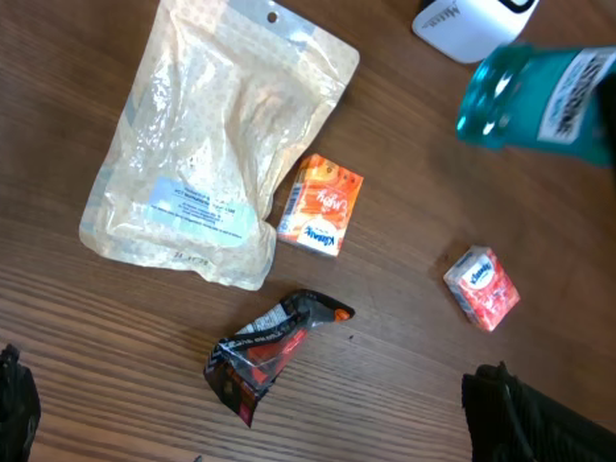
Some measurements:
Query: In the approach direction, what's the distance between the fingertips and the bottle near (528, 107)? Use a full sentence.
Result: The remaining forward travel before the fingers are even with the bottle near (528, 107) is 8.9 in.
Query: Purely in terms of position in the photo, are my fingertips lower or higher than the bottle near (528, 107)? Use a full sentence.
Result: In the photo, the fingertips appear lower than the bottle near (528, 107).
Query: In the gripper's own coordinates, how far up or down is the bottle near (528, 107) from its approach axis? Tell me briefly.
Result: Move 1.0 in up.
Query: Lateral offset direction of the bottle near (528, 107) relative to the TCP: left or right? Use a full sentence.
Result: Aligning the TCP with the bottle near (528, 107) requires a shift to the right.
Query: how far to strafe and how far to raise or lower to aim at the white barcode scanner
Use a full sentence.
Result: For the TCP to aim directly at the white barcode scanner, the required in-plane correction is 7.6 in to the right and 2.9 in up.
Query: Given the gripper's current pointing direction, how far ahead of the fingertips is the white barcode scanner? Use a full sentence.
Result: Along where the gripper points, the separation between its tips and the white barcode scanner is 14.3 in.
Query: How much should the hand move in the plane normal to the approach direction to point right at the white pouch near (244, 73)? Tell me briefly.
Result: It's 0.3 in to the left and 1.7 in up.
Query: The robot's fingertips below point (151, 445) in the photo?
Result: No.
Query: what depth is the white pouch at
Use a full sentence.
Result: The white pouch lies at roughly 12.6 in from the camera.
